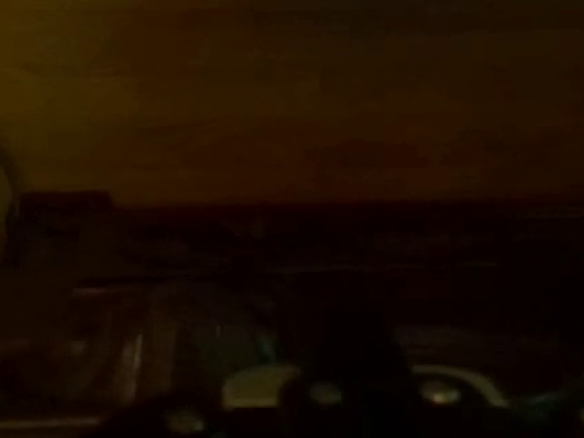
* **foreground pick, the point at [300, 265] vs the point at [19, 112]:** The point at [300, 265]
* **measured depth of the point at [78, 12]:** 41 inches
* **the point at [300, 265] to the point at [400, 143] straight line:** 16 inches
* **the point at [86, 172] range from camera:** 42 inches
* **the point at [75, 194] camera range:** 41 inches
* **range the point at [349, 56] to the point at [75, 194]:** 13 inches
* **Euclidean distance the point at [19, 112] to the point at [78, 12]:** 5 inches
